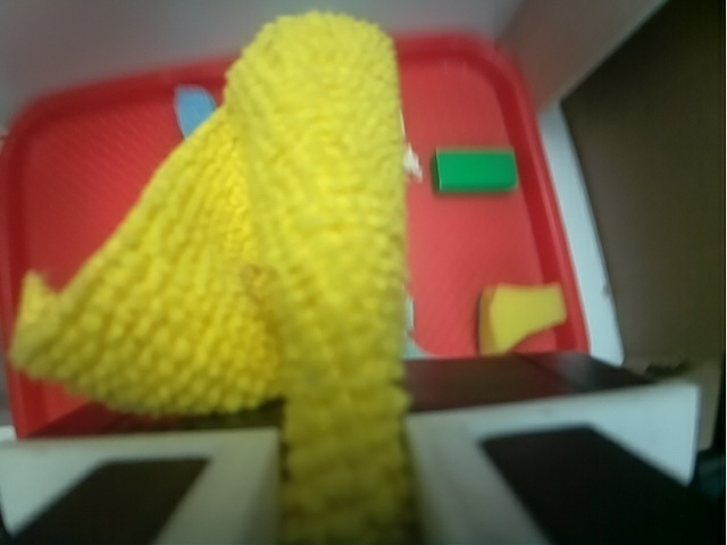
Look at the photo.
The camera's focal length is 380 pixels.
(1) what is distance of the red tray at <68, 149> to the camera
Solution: Depth: 27.6 cm.
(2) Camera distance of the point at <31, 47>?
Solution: Close to 23.4 cm.
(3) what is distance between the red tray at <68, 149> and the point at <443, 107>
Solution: Around 29.8 cm, point to point.
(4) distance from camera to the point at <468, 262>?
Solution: Close to 28.3 cm.
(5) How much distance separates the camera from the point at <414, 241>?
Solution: About 28.3 cm.
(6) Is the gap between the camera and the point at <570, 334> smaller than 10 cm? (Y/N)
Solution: N
